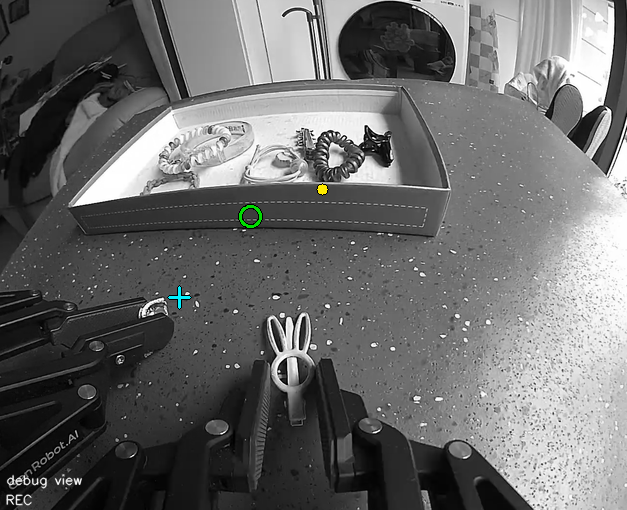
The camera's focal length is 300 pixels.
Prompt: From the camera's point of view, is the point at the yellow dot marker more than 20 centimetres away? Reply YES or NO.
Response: NO

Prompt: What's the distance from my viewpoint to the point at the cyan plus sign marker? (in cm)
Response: Around 16.3 centimetres.

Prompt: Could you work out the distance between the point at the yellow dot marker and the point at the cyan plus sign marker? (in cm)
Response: approx 10.3 centimetres

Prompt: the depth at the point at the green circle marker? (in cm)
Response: 18.5 centimetres or so.

